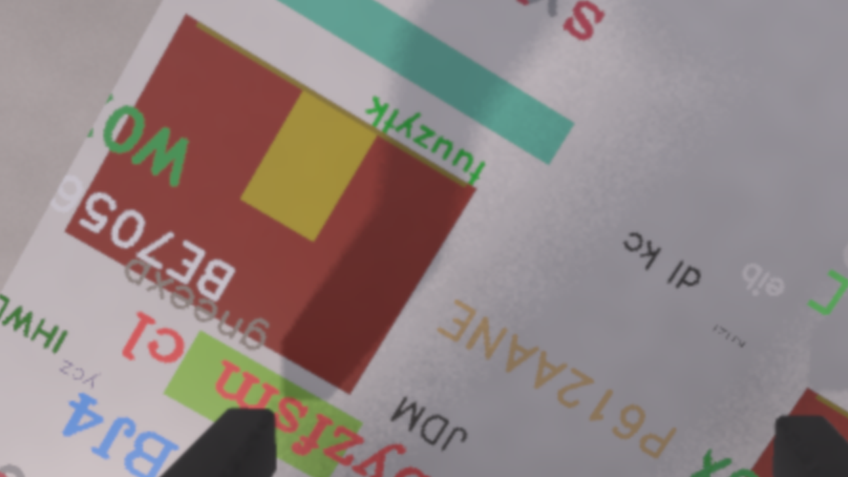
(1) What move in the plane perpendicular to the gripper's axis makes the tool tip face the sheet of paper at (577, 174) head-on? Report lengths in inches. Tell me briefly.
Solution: Go 0.4 inches right and 1.9 inches up.
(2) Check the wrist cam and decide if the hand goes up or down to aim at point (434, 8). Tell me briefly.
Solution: In the picture, up.
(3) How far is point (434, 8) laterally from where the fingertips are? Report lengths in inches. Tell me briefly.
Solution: Close to 0.7 inches left.
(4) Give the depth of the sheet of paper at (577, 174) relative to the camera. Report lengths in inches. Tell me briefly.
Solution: It's roughly 5.4 inches from the lens.
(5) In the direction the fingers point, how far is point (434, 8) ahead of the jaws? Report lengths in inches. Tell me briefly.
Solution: 0.5 inches.
